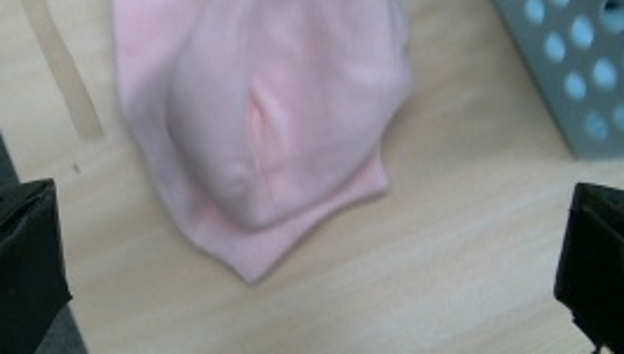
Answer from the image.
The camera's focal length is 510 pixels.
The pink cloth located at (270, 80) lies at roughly 20cm from the camera.
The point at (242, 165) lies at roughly 19cm from the camera.
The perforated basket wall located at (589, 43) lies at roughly 17cm from the camera.
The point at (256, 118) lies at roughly 19cm from the camera.
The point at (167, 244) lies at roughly 19cm from the camera.
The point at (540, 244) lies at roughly 20cm from the camera.
